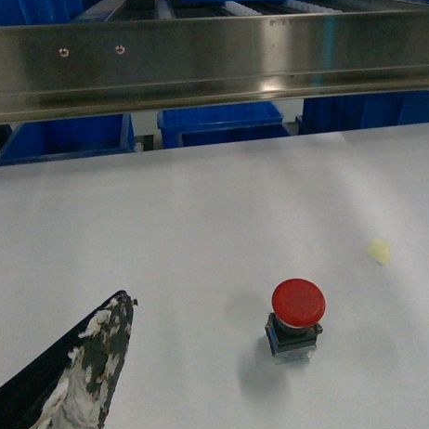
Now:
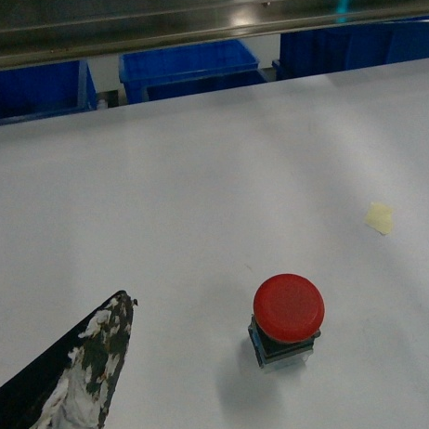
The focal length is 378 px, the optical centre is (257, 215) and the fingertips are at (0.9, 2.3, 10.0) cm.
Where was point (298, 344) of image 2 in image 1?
[304, 337]
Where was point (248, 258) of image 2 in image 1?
[266, 275]
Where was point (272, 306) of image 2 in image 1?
[285, 299]
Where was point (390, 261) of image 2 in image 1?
[386, 285]
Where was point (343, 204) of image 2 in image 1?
[348, 238]
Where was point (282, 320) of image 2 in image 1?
[293, 309]
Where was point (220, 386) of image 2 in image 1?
[240, 371]
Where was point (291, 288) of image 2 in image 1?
[301, 287]
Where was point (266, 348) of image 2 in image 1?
[278, 338]
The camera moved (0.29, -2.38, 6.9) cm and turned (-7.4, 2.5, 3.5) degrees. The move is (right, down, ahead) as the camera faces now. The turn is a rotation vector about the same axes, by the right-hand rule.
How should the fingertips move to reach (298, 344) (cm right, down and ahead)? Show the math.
Match in image 1: (304, 337)
Lens distortion: small
Corrected for the turn = (304, 337) rotated by (7.4, -2.5, -3.5) degrees = (292, 282)
Parallax in y = 282 - 344 = -62 px
Pixels from centre = 282 - 215 = 67 px
Depth = (focal length × move down - pixels from centre × move ahead) / parallax = (378 × (-2.38) - 67 × 6.9) / (-62) = (-899.64 - 462.3) / (-62) = -1361.94 / (-62) = 22.0 cm
Right of the camera = (x - centre x) × depth / focal length = (298 - 257) × 22.0 / 378 = 2.4 cm
Down from the camera = (y - centre y) × depth / focal length = (344 - 215) × 22.0 / 378 = 7.5 cm
Offset = (right, down, depth) - fingertips = (2.4, 7.5, 22.0) - (0.9, 2.3, 10.0) = (1.5, 5.2, 12.0) cm
Between the fingers? no
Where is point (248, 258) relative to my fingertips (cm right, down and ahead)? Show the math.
Match in image 1: (266, 275)
Lens distortion: small
Corrected for the turn = (266, 275) rotated by (7.4, -2.5, -3.5) degrees = (252, 226)
Parallax in y = 226 - 258 = -32 px
Pixels from centre = 226 - 215 = 11 px
Depth = (focal length × move down - pixels from centre × move ahead) / parallax = (378 × (-2.38) - 11 × 6.9) / (-32) = (-899.64 - 75.9) / (-32) = -975.54 / (-32) = 30.5 cm
Right of the camera = (x - centre x) × depth / focal length = (248 - 257) × 30.5 / 378 = -0.7 cm
Down from the camera = (y - centre y) × depth / focal length = (258 - 215) × 30.5 / 378 = 3.5 cm
Offset = (right, down, depth) - fingertips = (-0.7, 3.5, 30.5) - (0.9, 2.3, 10.0) = (-1.6, 1.2, 20.5) cm
Between the fingers? no
